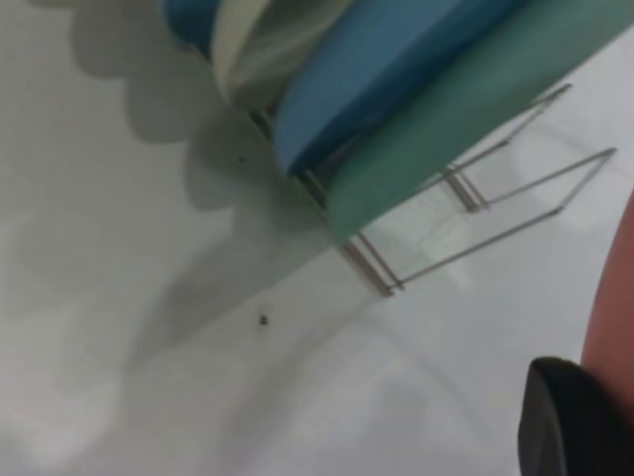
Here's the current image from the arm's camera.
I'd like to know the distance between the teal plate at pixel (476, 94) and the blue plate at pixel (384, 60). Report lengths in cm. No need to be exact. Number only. 3
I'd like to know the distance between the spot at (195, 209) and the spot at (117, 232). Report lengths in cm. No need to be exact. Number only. 4
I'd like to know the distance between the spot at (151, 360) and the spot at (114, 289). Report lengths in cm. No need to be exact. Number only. 3
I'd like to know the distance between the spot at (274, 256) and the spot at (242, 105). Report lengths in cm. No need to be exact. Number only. 7
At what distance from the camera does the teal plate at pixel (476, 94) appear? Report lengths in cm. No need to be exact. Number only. 22
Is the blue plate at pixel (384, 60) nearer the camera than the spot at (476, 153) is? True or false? true
